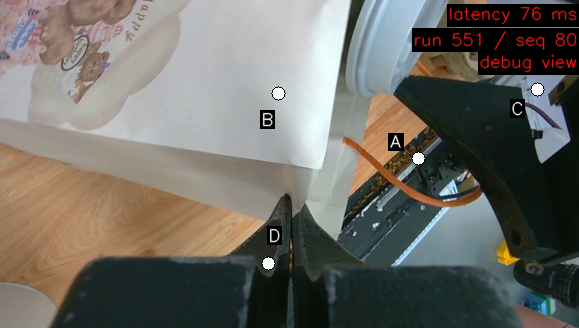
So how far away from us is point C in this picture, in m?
0.677 meters

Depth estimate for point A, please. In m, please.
0.522 meters

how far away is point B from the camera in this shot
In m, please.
0.106 meters

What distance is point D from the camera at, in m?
0.070 meters

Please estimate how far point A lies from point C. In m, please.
0.412 meters

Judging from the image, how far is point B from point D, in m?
0.061 meters

